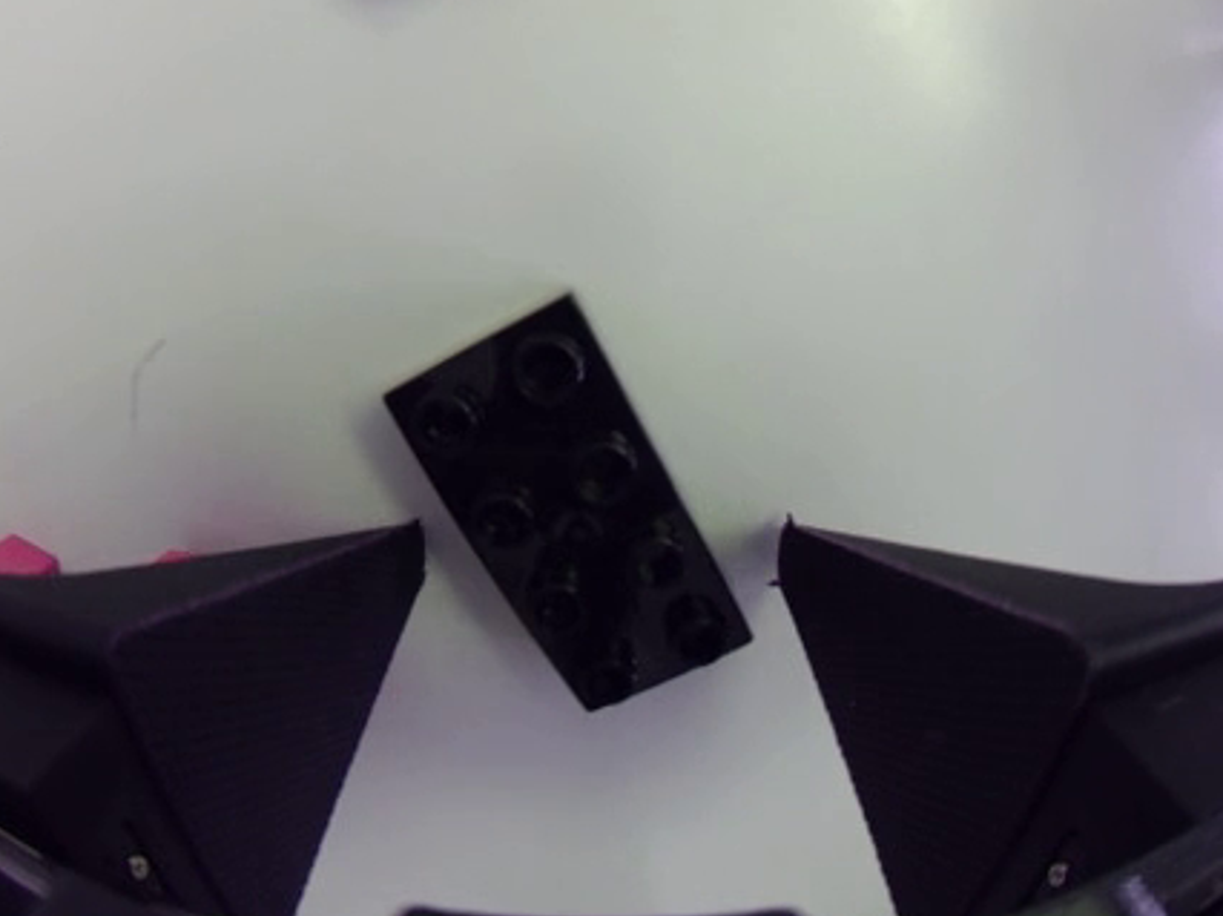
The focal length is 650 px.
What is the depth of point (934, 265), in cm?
10.6
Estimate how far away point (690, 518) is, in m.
0.11
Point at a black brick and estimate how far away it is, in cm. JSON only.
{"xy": [572, 489], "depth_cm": 10.7}
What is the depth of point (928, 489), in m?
0.11
